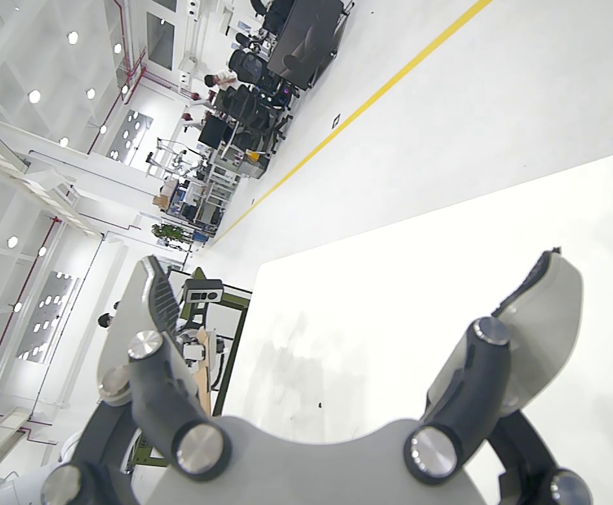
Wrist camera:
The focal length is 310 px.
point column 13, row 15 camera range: 378.2 centimeters.
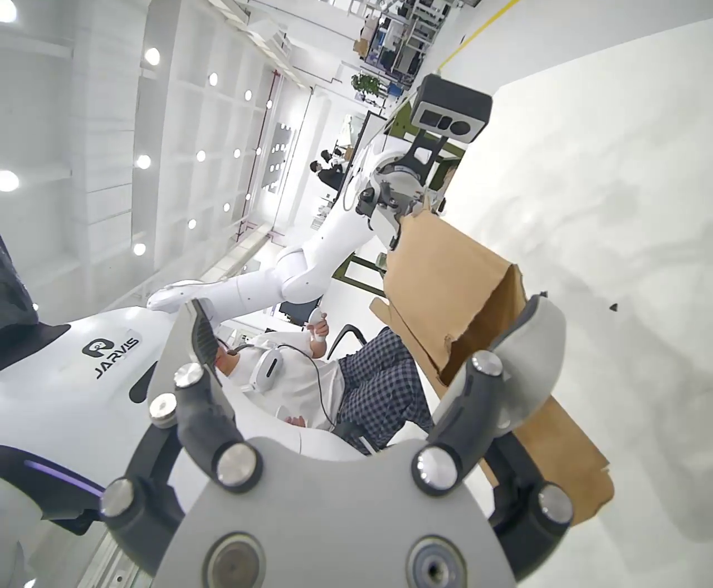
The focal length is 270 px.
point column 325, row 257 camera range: 51.0 centimeters.
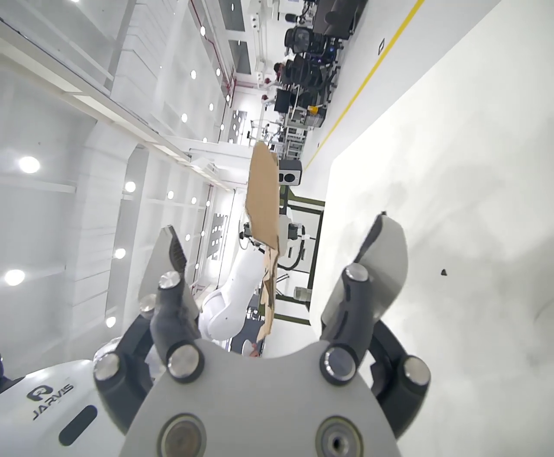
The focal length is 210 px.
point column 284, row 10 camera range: 287.6 centimeters.
